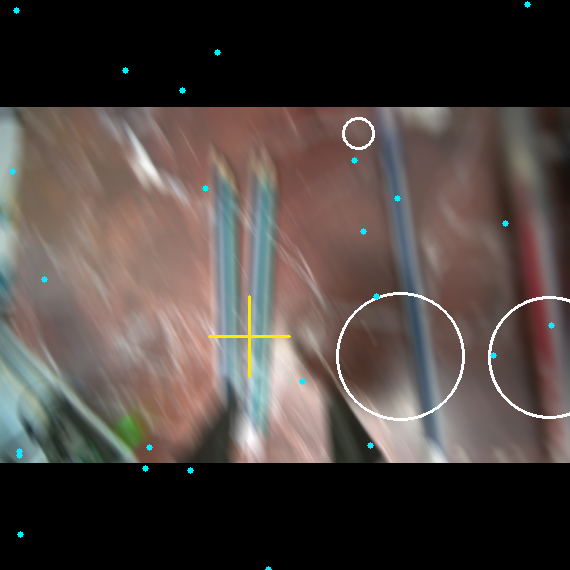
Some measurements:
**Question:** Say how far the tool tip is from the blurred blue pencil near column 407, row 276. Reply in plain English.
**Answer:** About 3.3 in from the blurred blue pencil near column 407, row 276.

